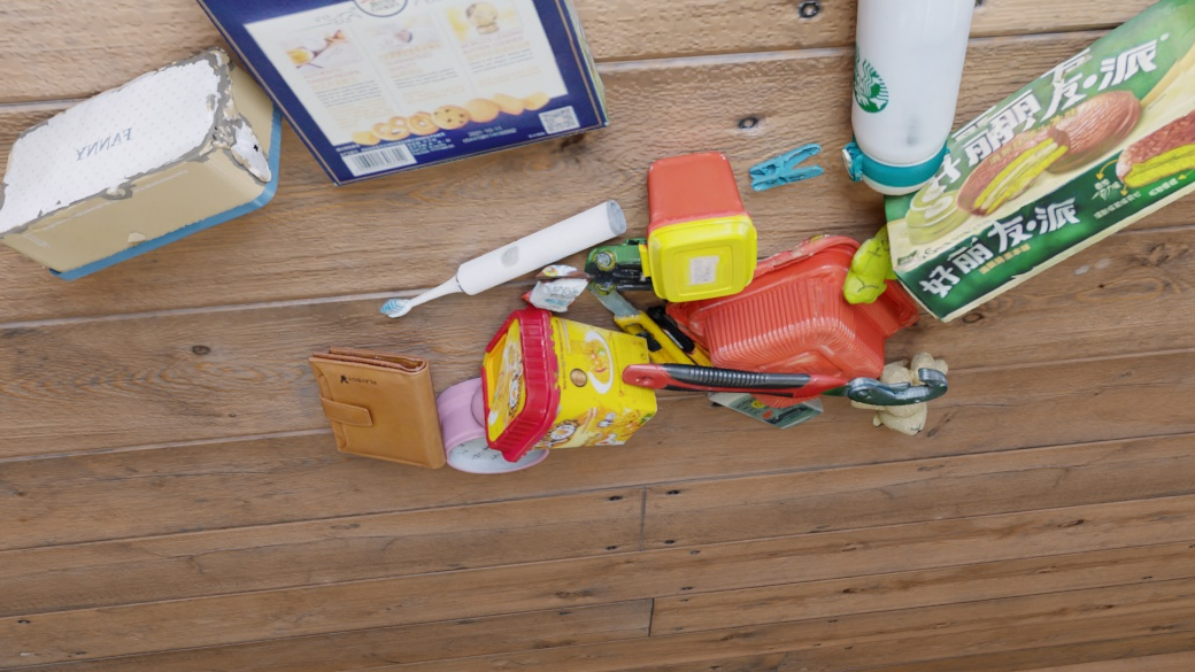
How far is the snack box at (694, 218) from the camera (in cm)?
75.0
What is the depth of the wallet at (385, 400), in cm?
94.4
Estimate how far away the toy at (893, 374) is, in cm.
105.0
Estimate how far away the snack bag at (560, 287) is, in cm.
82.7
